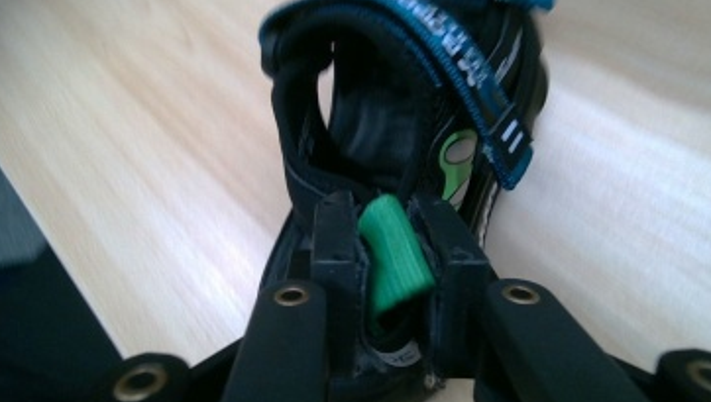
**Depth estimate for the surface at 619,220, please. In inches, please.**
6.2 inches.

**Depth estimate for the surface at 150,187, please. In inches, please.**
8.3 inches.

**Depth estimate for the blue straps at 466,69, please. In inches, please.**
3.7 inches.

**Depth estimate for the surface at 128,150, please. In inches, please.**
8.7 inches.

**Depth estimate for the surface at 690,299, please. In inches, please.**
5.7 inches.

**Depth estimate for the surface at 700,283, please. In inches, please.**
5.7 inches.

